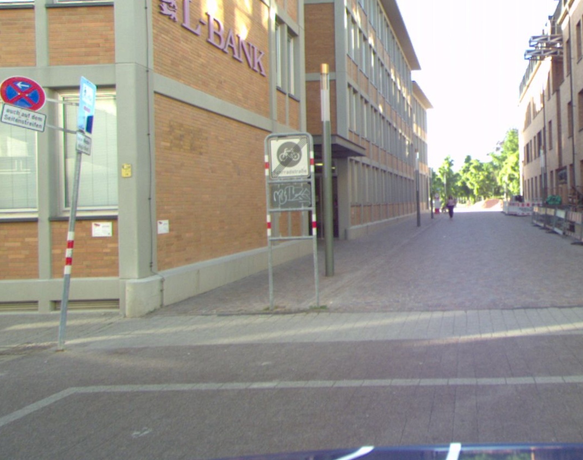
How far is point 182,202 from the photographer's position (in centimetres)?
980

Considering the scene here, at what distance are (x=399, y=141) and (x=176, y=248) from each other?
27048mm

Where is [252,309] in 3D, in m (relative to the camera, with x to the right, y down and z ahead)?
(-0.47, 1.26, 8.78)

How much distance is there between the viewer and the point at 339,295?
949 cm

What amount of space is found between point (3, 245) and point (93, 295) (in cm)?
159

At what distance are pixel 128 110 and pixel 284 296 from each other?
398cm

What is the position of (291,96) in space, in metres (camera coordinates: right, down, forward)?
(0.16, -3.98, 15.33)

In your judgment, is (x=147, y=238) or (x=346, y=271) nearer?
(x=147, y=238)

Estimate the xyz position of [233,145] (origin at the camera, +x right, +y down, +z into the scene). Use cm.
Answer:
(-105, -184, 1165)

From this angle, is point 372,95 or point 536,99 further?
point 536,99

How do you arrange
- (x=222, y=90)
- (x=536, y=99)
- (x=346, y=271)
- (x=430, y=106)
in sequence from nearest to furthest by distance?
(x=222, y=90)
(x=346, y=271)
(x=536, y=99)
(x=430, y=106)

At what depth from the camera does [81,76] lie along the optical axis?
28.3 feet

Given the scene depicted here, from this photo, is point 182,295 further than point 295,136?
No

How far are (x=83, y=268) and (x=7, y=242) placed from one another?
122cm

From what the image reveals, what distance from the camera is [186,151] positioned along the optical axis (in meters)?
9.96

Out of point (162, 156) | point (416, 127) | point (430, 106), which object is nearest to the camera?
point (162, 156)

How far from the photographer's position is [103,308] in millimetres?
8748

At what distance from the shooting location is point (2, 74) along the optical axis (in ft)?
29.8

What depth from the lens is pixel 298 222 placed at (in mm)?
15436

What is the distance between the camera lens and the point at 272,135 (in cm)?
1335

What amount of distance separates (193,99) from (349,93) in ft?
41.0

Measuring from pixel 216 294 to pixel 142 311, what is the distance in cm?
212

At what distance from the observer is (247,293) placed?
10430 millimetres
